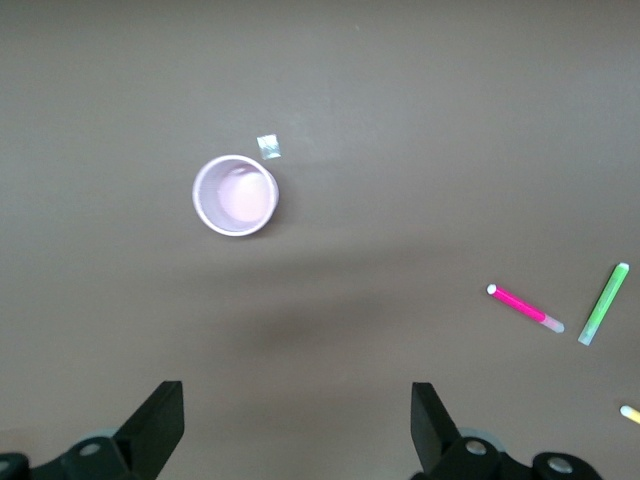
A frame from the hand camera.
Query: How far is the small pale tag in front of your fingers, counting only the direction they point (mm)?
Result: 374
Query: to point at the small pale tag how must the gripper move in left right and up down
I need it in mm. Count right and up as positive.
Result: -64, +162
